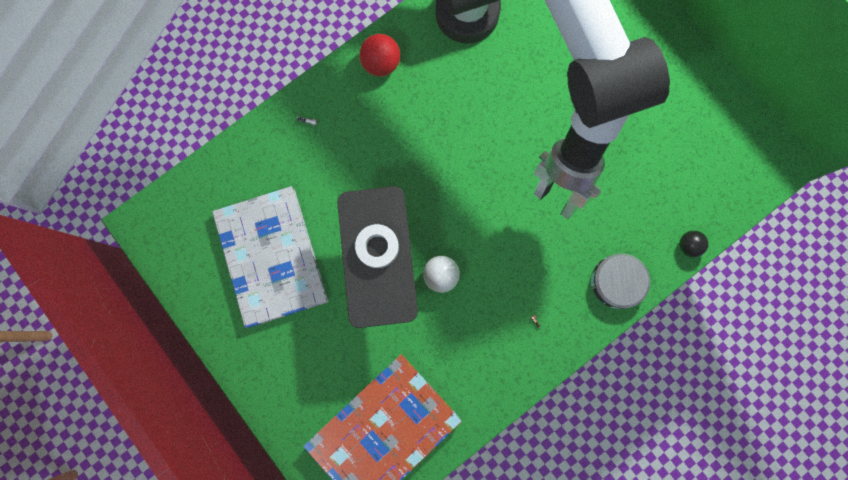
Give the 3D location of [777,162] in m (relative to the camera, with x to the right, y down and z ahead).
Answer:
(0.580, -0.127, 1.040)

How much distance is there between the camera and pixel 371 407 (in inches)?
37.66

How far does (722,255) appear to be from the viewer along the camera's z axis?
5.803 ft

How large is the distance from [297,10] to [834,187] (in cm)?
163.0

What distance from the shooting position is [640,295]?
0.975 metres

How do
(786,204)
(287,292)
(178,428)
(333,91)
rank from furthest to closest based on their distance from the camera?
(786,204) > (333,91) > (287,292) > (178,428)

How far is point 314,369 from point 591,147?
53.6 centimetres

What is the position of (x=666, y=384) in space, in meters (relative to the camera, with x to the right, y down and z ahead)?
(0.658, 0.392, 1.718)

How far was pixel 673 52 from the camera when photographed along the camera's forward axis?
1069 millimetres

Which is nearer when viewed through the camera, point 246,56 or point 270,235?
point 270,235

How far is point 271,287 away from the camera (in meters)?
0.992

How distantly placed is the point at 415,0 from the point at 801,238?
1.338 metres

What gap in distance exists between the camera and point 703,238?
3.220 feet

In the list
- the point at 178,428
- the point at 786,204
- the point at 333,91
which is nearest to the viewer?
the point at 178,428

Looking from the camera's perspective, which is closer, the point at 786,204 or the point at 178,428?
the point at 178,428

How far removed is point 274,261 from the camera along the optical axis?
0.998 metres

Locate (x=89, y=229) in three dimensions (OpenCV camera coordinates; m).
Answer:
(-0.943, -0.030, 1.785)

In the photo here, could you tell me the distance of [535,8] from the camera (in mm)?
1081

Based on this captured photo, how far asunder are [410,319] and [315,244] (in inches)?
9.26

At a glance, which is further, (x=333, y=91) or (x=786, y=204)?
(x=786, y=204)

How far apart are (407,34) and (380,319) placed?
49.9 cm

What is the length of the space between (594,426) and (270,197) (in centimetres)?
113.8

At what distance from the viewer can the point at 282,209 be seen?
1.010 metres
